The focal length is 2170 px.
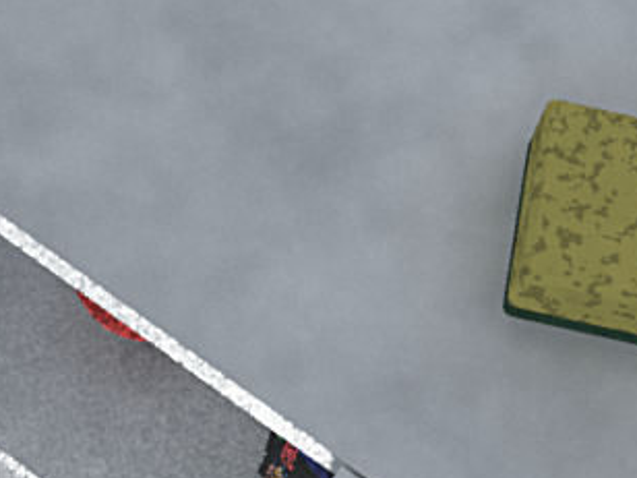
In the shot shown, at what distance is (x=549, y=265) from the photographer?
0.61m

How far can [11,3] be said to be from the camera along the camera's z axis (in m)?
0.66

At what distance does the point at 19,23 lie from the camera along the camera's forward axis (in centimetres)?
65.8

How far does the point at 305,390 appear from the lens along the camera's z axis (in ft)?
2.03
